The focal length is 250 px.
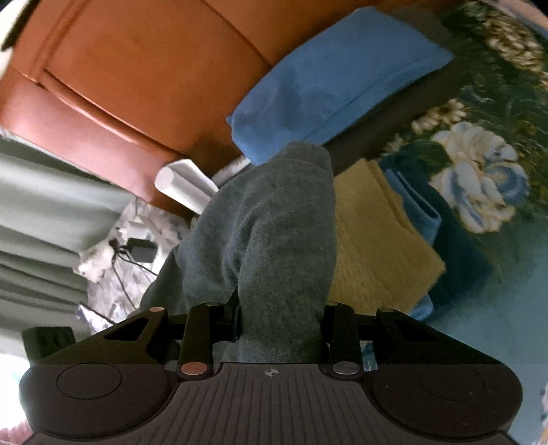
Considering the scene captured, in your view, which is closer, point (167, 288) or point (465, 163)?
point (167, 288)

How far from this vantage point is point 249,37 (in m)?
0.37

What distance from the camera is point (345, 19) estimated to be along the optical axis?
315mm

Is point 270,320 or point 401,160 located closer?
point 270,320

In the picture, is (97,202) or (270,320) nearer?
(270,320)

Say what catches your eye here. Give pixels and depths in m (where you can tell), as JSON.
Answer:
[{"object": "wooden headboard", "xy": [137, 65], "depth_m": 0.337}, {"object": "mustard-yellow towel", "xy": [373, 246]}]

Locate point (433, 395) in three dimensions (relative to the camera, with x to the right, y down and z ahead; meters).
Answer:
(0.036, 0.035, 0.040)

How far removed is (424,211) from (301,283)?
11.65 inches

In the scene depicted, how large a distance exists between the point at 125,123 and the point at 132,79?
0.296 feet

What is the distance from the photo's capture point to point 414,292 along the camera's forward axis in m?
0.24

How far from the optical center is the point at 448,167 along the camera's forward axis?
337 mm

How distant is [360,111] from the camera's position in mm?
329

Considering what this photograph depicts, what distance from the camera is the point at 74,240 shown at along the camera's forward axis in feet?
2.46

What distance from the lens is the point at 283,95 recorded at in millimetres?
369

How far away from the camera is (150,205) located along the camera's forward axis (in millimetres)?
632

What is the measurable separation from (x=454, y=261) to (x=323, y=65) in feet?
1.15

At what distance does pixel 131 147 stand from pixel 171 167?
0.10m

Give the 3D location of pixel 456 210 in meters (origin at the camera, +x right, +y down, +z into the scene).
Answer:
(0.286, -0.038, 0.321)
